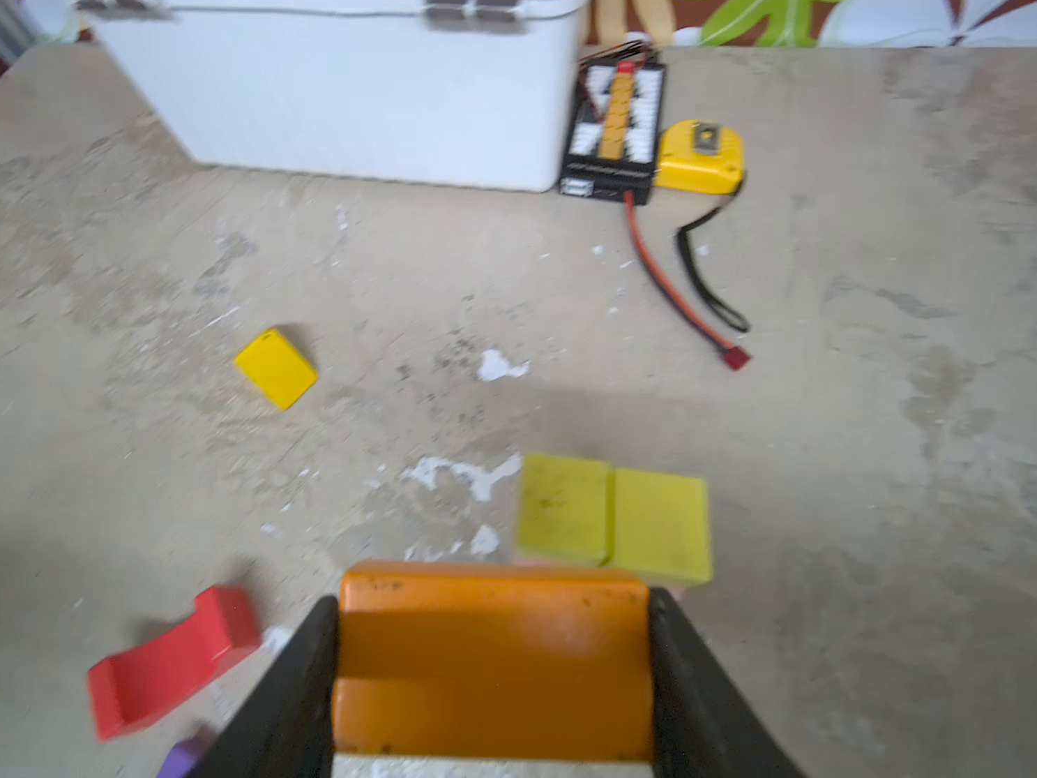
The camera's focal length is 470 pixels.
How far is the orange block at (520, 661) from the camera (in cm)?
8.3
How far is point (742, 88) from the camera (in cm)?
40.1
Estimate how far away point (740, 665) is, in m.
0.218
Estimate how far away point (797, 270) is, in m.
0.313
